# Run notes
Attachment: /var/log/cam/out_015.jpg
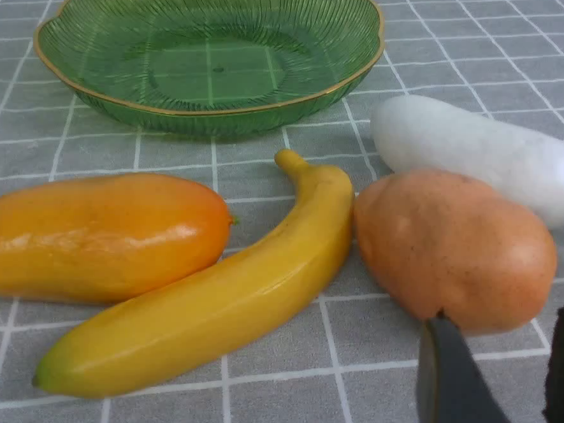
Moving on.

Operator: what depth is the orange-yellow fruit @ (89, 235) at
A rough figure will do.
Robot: around 9 inches
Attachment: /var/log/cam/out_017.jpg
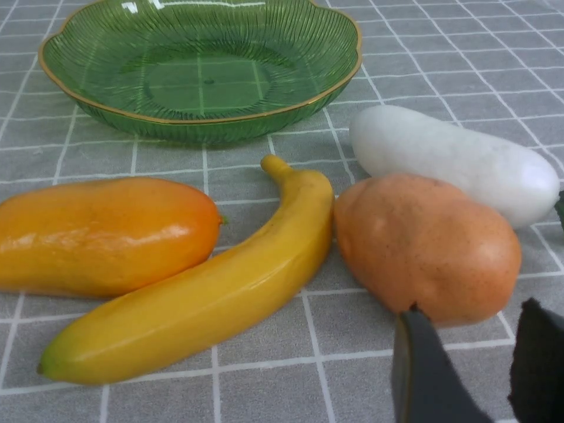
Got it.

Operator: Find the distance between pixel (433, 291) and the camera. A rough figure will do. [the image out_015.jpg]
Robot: around 9 inches
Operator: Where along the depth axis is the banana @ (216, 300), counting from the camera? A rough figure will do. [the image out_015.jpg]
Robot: around 9 inches
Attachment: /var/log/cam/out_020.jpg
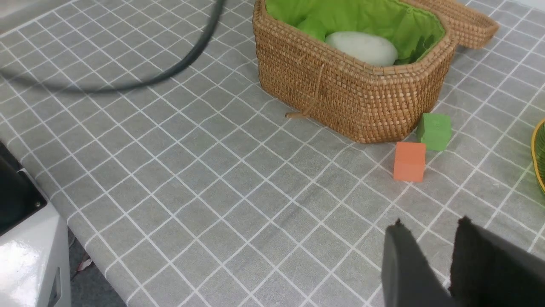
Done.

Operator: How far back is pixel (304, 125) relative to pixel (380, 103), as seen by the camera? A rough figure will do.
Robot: around 4 inches
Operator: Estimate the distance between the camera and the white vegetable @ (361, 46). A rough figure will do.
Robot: around 22 inches
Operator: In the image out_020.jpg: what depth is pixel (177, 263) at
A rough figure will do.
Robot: around 18 inches
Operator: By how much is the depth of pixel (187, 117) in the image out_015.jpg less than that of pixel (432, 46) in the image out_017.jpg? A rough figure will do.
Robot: 7 inches
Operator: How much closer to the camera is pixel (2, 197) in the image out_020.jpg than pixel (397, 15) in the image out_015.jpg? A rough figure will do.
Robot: 3 inches
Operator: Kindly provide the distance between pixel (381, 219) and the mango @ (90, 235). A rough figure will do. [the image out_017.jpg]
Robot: around 5 inches
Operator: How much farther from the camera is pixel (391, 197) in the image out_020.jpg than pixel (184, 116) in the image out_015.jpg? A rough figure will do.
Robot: 6 inches
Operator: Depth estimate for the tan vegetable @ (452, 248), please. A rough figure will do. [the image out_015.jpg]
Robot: around 9 inches
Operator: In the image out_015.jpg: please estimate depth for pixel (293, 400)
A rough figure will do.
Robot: around 9 inches
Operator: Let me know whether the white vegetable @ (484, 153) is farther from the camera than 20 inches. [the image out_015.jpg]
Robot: no
